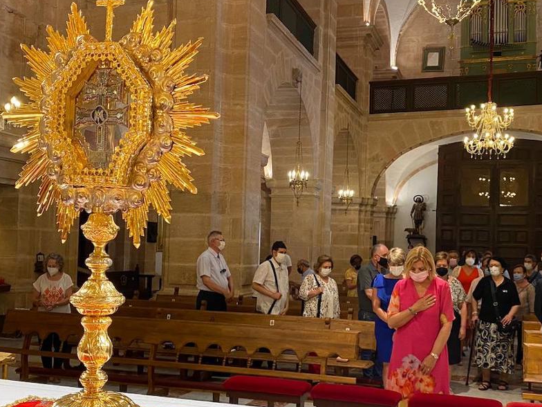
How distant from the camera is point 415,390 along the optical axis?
4597mm

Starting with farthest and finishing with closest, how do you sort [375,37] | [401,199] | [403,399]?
[401,199]
[375,37]
[403,399]

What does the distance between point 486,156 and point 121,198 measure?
2069 cm

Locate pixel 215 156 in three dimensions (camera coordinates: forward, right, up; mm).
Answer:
(9933, -833, 706)

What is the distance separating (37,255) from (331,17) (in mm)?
8567

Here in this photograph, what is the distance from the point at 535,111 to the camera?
61.2 ft

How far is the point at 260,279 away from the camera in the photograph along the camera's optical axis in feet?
25.0

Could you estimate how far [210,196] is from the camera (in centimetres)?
983

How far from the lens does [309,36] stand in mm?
14594

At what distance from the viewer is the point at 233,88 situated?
10.3 metres

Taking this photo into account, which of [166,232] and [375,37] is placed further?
[375,37]

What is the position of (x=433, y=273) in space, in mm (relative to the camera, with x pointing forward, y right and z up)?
(4610, 1158, -499)

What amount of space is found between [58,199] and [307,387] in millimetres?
2357

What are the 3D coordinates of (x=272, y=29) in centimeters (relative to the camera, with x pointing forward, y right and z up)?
(1186, 3, 317)

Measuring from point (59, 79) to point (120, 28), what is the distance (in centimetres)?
853

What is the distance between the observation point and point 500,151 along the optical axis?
48.3 feet

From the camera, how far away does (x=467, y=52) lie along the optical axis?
22.7 meters

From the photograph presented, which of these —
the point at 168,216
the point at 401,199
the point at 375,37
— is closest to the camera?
the point at 168,216

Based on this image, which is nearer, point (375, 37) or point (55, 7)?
point (55, 7)

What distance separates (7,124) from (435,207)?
17183mm

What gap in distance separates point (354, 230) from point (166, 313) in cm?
1303

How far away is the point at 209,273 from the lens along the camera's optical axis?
7.60 m
